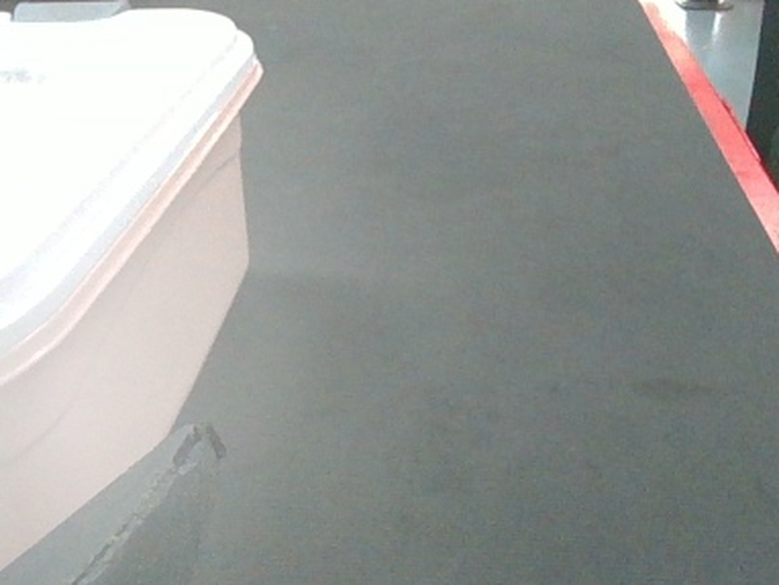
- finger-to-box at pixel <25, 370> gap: 8 inches
